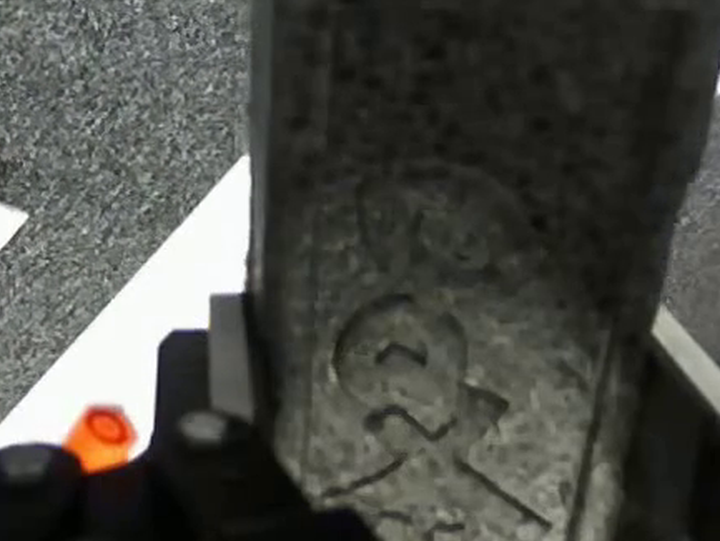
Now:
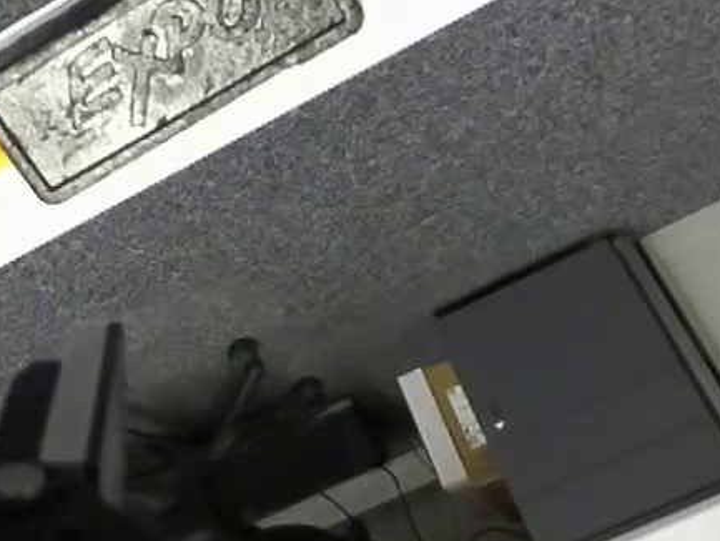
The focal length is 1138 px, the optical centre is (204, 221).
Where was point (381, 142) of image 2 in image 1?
[689, 196]
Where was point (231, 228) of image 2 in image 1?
hidden
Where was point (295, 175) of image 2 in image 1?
hidden
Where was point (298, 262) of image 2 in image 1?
hidden
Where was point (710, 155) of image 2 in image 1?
out of view
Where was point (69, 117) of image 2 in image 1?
hidden
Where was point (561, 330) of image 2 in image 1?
out of view
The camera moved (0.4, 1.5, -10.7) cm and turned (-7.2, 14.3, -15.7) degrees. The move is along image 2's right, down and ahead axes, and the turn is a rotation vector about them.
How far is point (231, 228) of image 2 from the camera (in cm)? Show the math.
In image 1: hidden, so can't triangulate
Estimated depth ≈ 207.9 cm
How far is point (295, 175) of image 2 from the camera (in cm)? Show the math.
In image 1: hidden, so can't triangulate
Estimated depth ≈ 200.4 cm
